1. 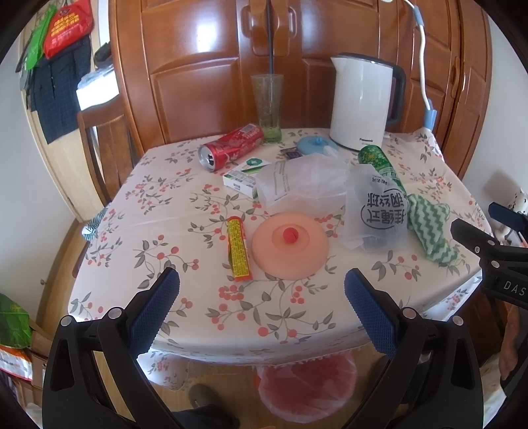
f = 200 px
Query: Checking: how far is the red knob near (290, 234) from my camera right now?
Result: ~237 mm.
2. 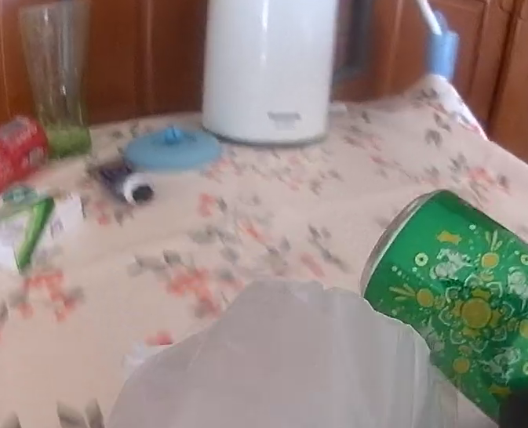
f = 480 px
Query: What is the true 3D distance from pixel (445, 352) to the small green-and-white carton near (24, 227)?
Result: ~273 mm.
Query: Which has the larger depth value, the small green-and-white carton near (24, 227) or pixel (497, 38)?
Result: Pixel (497, 38).
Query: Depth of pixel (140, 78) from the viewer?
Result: ~564 mm.
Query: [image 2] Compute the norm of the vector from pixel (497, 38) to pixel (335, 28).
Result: ~521 mm.
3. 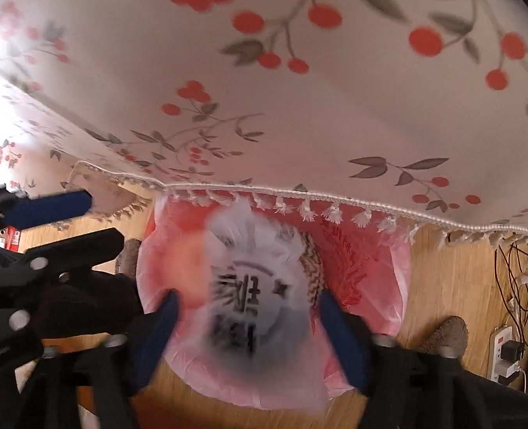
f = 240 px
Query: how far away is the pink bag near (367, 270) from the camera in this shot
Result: ~280 mm.
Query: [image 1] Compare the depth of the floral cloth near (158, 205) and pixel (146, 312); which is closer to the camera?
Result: Pixel (146, 312).
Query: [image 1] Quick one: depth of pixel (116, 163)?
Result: ~688 mm.
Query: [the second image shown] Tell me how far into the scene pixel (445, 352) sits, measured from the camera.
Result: ~151 mm.
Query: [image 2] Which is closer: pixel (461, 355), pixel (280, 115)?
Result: Pixel (461, 355).
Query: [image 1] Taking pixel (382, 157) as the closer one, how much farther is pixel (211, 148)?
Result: ~51 mm.
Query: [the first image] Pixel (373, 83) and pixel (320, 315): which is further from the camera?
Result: Pixel (373, 83).
